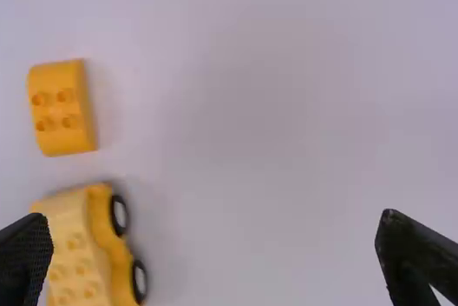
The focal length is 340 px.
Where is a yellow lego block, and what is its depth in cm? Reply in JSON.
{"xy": [57, 84], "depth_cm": 20.7}
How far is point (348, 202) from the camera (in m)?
0.238
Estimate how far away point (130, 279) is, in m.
0.214
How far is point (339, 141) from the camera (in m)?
0.234
